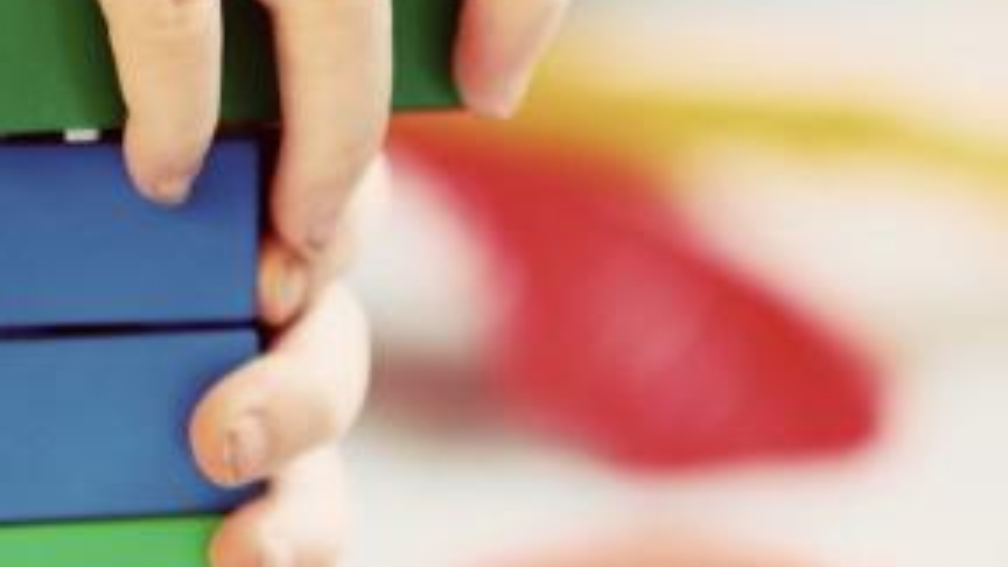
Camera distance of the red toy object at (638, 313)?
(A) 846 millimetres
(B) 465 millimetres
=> (A) 846 millimetres
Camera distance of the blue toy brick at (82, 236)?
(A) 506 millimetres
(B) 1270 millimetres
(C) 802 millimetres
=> (A) 506 millimetres
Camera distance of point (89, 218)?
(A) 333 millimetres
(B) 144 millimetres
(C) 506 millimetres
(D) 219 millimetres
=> (C) 506 millimetres
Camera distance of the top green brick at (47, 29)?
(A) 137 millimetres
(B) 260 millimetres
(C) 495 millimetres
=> (C) 495 millimetres
